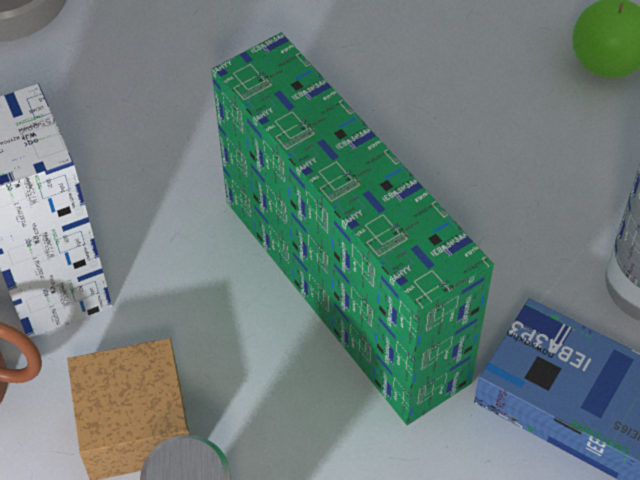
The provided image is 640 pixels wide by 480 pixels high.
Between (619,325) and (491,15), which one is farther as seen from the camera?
(491,15)

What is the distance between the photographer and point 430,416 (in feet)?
3.12

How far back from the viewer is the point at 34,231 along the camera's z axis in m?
0.89

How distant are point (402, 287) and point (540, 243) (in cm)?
24.3

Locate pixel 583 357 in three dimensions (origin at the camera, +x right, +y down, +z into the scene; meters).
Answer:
(0.183, 0.082, 0.932)

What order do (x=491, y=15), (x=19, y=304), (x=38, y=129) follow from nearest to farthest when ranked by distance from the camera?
(x=38, y=129)
(x=19, y=304)
(x=491, y=15)

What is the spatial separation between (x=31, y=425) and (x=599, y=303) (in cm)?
42.5

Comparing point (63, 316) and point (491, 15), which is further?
point (491, 15)

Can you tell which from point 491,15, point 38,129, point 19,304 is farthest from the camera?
point 491,15

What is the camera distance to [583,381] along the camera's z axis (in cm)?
92.2

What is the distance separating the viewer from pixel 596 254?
1.03m

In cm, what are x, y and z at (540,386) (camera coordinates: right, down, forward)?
(15.1, 10.1, 92.0)

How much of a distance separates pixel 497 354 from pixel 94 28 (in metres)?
0.47

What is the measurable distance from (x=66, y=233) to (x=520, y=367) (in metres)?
0.33

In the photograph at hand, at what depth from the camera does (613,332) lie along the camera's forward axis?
0.99 meters

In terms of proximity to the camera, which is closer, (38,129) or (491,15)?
(38,129)

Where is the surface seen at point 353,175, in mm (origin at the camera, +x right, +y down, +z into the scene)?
(22, -42, 869)

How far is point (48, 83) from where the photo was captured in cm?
112.5

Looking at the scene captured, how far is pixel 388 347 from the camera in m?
0.90

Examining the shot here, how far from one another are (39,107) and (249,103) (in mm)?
139

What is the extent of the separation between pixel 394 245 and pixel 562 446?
0.682ft

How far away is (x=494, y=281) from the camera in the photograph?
3.324ft

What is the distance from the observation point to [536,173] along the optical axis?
1.07 metres
